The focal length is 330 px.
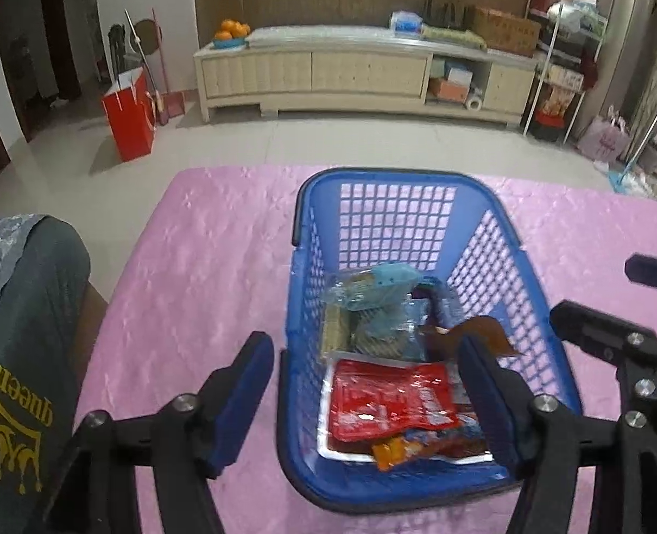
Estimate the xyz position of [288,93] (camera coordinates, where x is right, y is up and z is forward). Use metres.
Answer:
(-0.205, 0.809, 1.412)

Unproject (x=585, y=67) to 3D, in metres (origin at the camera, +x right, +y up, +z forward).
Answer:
(1.274, 1.003, 1.067)

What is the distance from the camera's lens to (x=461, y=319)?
0.295 metres

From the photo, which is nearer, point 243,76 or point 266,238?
point 266,238

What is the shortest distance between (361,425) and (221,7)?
6.414 feet

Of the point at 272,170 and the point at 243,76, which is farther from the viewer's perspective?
the point at 243,76

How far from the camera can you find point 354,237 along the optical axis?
331 mm

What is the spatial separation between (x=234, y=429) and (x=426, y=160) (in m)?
1.350

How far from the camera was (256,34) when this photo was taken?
4.158 feet

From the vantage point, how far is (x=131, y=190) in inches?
46.43

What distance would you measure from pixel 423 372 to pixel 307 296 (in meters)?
0.104

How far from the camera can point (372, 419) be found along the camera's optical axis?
0.211 metres

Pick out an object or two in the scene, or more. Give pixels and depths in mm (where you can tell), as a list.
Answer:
- pink quilted table cover (207, 275): 368 mm
- red foil snack packet (390, 397): 222 mm
- blue perforated plastic basket (303, 318): 205 mm
- clear blue-tinted biscuit bag (374, 286)
- cream low cabinet (352, 74): 1330 mm

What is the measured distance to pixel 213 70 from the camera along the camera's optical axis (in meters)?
1.294

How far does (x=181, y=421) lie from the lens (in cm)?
7.0

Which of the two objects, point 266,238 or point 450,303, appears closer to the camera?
point 450,303

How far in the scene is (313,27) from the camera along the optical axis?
1.334 m

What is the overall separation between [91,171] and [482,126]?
202.5 centimetres
